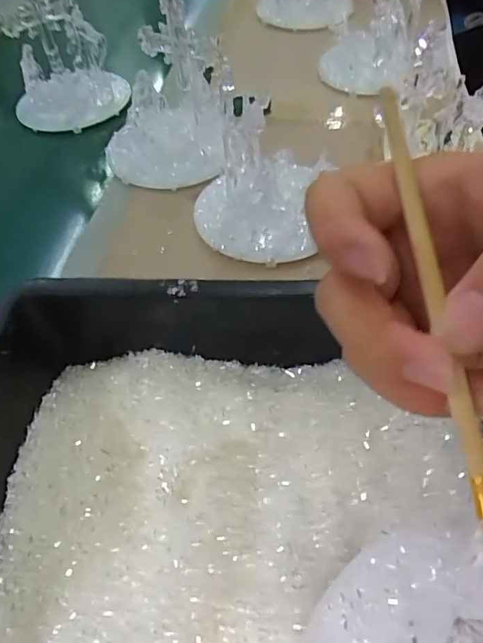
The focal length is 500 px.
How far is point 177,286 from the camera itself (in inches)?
10.27

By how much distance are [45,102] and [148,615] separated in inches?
21.69

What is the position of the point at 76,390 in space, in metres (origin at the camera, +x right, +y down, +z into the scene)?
(-0.093, 0.039, 0.285)

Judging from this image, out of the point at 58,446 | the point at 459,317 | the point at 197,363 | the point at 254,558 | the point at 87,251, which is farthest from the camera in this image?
the point at 87,251

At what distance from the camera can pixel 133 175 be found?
1.597 ft

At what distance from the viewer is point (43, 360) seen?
30.0 cm

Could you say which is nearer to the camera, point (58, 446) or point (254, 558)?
point (254, 558)

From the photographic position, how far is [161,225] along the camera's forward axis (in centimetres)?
42.8

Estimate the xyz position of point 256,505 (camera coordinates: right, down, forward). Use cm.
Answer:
(0.8, 9.5, 25.7)

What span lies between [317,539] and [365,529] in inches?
0.94

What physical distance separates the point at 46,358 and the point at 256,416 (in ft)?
0.429

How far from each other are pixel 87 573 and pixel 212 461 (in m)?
0.077

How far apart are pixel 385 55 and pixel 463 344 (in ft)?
1.632

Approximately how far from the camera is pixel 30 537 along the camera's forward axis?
0.788 feet

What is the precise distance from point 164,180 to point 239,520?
1.108ft

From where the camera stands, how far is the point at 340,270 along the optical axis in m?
0.151

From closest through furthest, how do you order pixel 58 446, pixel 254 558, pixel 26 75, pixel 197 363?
pixel 254 558
pixel 58 446
pixel 197 363
pixel 26 75

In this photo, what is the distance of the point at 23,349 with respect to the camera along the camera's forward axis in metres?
0.292

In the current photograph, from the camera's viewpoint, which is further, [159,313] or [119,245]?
[119,245]

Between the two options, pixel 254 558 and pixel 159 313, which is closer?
pixel 254 558

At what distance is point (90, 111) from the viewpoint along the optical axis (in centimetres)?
57.3

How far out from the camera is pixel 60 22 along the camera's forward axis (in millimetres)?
563

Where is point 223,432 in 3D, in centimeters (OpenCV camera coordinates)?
(-0.9, 6.0, 26.8)
